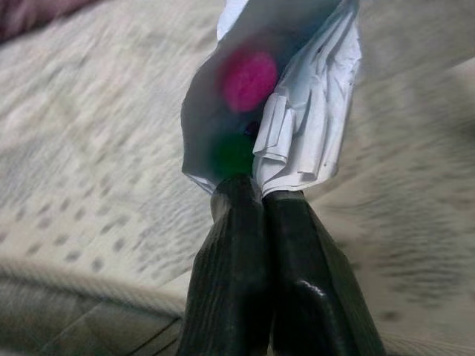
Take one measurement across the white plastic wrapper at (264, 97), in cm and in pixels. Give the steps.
Actual size ~ 5.2 cm
Endpoints: (185, 97), (350, 97)
Size in the image = 350 - 185 = 165 px
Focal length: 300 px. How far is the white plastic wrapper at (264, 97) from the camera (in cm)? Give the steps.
Distance from the camera = focal length * actual size / size in the image = 300 * 5.2 / 165 = 9.5 cm
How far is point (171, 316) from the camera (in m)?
0.164
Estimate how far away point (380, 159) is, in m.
0.252
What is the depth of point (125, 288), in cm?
17.3
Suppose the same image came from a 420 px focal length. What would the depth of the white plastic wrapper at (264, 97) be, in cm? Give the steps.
Distance from the camera = focal length * actual size / size in the image = 420 * 5.2 / 165 = 13.2 cm
